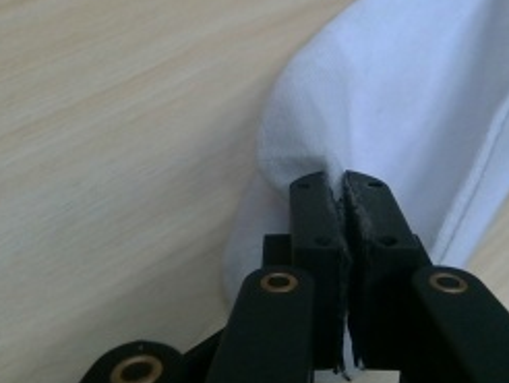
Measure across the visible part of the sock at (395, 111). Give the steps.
Actual size ~ 9.0 cm
Endpoints: (306, 46), (506, 193)
Size in the image = sqrt((506 - 306)**2 + (193 - 46)**2) = 248 px
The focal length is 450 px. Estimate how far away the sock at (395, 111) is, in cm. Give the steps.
Depth = focal length * actual size / size in the image = 450 * 9.0 / 248 = 16.3 cm
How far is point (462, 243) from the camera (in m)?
0.144
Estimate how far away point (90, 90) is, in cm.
14.6
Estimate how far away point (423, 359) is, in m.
0.069
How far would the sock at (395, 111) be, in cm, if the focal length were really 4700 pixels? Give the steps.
Depth = focal length * actual size / size in the image = 4700 * 9.0 / 248 = 170.6 cm
